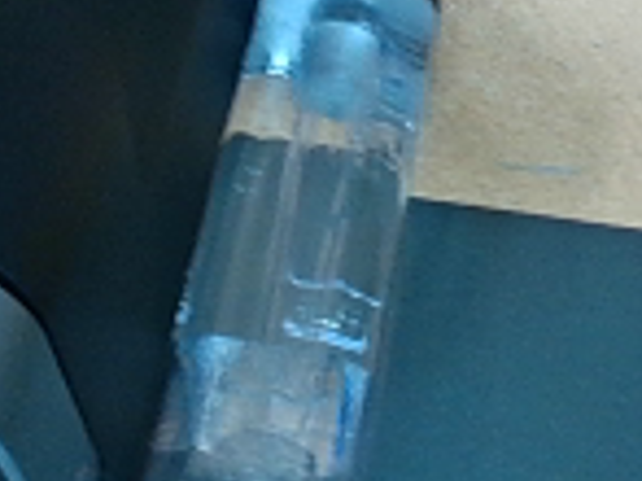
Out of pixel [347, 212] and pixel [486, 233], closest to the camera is pixel [347, 212].
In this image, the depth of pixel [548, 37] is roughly 62.5 cm.
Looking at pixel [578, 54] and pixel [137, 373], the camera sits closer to pixel [137, 373].
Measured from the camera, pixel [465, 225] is 75.3 cm away.
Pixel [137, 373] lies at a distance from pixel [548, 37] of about 28.1 cm.
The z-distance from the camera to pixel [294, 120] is 55.2 cm.
